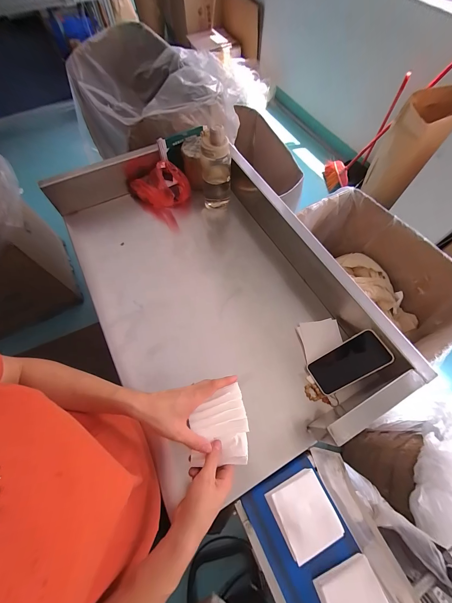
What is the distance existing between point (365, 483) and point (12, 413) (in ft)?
2.444

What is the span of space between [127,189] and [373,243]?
0.906 meters

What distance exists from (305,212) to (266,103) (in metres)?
2.082

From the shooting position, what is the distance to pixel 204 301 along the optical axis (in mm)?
597

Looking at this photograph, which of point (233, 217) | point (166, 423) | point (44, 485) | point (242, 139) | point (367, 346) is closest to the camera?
point (44, 485)

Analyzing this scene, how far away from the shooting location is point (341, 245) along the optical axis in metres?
1.041

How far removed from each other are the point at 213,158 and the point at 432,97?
5.001 ft

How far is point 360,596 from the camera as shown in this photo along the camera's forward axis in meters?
0.359

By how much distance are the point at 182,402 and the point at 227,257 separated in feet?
1.360

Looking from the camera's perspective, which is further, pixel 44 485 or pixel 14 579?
pixel 44 485

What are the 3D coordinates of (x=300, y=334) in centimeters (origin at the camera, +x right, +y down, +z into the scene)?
(17.5, 7.7, 56.8)

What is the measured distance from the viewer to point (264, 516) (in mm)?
424

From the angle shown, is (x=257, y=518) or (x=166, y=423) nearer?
(x=166, y=423)

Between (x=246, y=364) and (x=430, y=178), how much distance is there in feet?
4.857

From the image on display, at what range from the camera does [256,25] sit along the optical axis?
186.0 cm

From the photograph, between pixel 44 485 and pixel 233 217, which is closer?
pixel 44 485

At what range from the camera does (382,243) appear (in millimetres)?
906

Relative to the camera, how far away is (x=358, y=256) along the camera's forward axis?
968 mm

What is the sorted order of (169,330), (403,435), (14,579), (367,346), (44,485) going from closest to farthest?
1. (14,579)
2. (44,485)
3. (169,330)
4. (403,435)
5. (367,346)

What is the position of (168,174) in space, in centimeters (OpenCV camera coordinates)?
(-17.2, -38.1, 72.7)

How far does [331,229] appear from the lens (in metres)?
1.026

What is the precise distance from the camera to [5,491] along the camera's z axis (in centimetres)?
19.2

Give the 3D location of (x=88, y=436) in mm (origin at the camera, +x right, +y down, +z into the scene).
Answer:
(-166, 163, 292)
